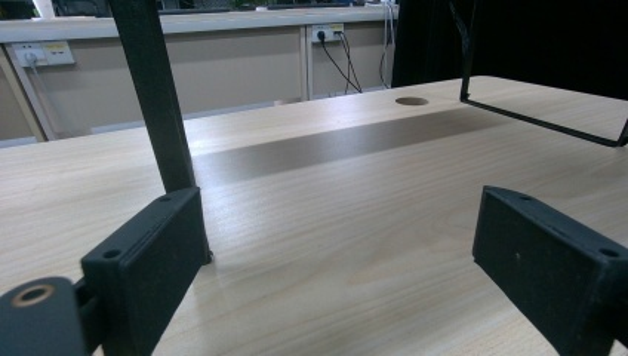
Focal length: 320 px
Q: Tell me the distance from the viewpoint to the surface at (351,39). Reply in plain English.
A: The camera is separated from the surface at (351,39) by 1.41 metres.
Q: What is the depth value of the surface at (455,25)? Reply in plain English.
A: The camera is separated from the surface at (455,25) by 1.14 metres.
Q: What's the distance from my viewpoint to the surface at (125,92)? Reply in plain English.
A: Looking through the camera, the surface at (125,92) is about 1.15 metres away.
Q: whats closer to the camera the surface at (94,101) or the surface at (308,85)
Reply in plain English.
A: In this photo, of the surface at (94,101) and the surface at (308,85), the one closer to the camera is the surface at (94,101).
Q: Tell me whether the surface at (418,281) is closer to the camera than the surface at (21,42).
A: Yes
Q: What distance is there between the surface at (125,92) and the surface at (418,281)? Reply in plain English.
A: The straight-line distance between the surface at (125,92) and the surface at (418,281) is 1.29 metres.
